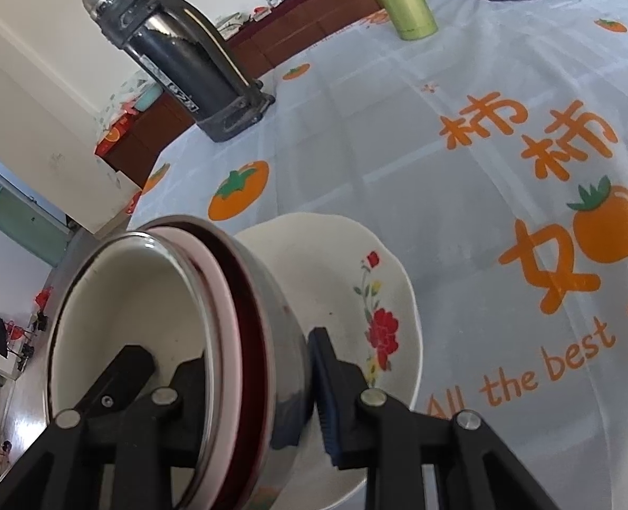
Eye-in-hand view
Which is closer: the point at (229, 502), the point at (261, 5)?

the point at (229, 502)

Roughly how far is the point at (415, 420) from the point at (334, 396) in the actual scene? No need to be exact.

2 centimetres

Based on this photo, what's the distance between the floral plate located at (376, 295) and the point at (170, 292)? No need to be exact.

9 centimetres

